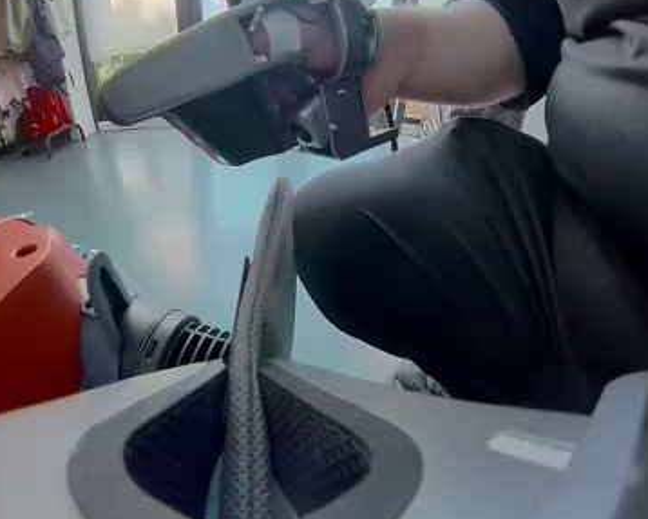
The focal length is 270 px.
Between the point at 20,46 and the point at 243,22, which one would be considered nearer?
the point at 243,22

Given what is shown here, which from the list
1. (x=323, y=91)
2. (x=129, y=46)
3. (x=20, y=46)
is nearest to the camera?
(x=323, y=91)

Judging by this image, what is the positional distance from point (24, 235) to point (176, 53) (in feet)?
0.455

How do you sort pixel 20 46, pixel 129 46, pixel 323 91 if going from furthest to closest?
pixel 129 46 → pixel 20 46 → pixel 323 91

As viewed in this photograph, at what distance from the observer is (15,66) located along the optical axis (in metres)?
0.788

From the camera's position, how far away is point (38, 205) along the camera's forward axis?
0.774 metres

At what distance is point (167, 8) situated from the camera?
130.4 centimetres

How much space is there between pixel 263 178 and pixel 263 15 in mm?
1216

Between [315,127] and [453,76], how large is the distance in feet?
0.438

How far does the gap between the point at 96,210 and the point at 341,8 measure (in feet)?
3.846

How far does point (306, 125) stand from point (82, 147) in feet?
7.337

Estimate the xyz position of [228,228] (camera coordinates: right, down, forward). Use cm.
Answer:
(-32.9, -10.7, 91.0)

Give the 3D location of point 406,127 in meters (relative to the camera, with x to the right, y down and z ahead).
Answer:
(0.741, -1.086, 2.213)

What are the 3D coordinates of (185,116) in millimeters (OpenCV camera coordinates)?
(-79, -86, 134)

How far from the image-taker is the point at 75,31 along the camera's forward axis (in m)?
1.109

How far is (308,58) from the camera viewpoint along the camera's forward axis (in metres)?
0.137

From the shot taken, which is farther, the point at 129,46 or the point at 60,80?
the point at 129,46

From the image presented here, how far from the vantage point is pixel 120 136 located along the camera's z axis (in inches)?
62.37

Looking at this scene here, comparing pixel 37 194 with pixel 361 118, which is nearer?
pixel 361 118

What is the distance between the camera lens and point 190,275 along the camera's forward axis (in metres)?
0.707

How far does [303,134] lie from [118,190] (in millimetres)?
1234

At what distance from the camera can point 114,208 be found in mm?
867

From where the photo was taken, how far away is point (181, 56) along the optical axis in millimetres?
94
